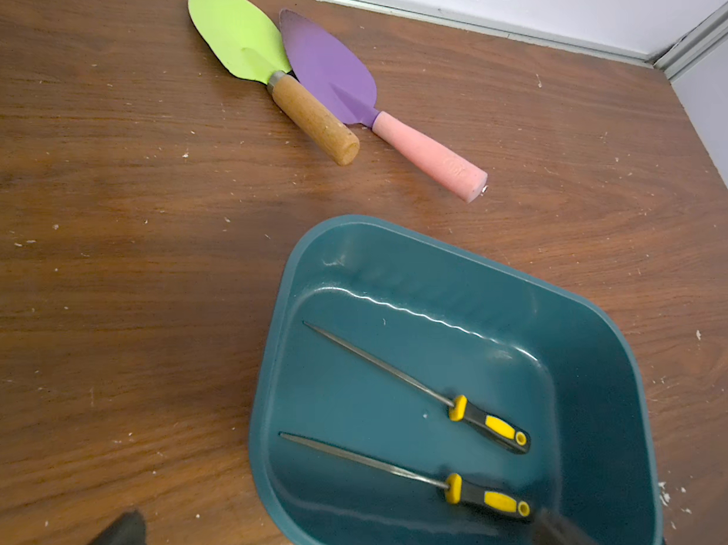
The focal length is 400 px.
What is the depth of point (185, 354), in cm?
23.4
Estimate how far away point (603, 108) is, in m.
0.508
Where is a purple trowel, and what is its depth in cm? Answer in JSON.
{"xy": [331, 73], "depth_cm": 34.0}
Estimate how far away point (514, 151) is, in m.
0.412
